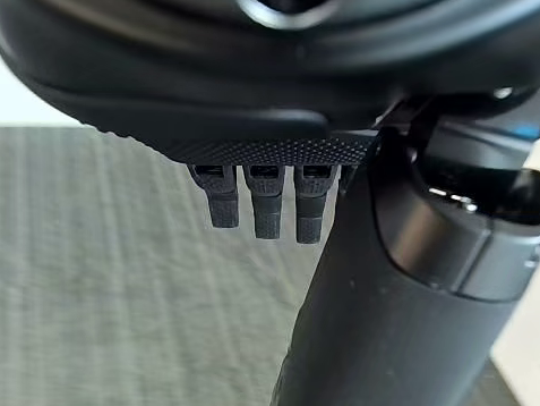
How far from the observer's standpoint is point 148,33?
0.047m

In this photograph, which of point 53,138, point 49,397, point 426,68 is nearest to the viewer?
point 426,68

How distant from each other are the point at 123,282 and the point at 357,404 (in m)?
0.631

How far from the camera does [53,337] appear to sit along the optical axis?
544mm

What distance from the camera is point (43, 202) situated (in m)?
0.677

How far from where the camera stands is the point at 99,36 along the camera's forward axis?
0.155 feet

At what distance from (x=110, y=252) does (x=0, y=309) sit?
17.6 cm

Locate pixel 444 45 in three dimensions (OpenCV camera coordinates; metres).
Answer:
(0.023, -0.020, 0.044)

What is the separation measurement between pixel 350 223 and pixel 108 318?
619mm

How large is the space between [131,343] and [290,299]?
29.6cm

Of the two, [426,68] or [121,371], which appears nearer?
[426,68]

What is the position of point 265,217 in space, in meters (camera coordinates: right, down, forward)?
(-0.002, 0.007, 0.158)

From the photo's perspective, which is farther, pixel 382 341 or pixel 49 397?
pixel 49 397

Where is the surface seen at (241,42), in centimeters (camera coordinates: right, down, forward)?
(-0.4, -2.1, 4.7)

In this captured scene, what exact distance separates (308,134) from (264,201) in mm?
82

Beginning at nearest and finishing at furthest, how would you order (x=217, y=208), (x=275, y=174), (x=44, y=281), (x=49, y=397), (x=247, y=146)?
(x=247, y=146), (x=275, y=174), (x=217, y=208), (x=49, y=397), (x=44, y=281)

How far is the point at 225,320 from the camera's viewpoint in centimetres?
62.8

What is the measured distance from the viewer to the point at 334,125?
2.38 inches

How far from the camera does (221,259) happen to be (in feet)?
2.305

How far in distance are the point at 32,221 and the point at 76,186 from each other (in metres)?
0.105

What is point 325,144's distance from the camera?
0.275ft

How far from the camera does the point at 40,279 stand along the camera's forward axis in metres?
0.592

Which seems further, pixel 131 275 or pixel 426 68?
pixel 131 275
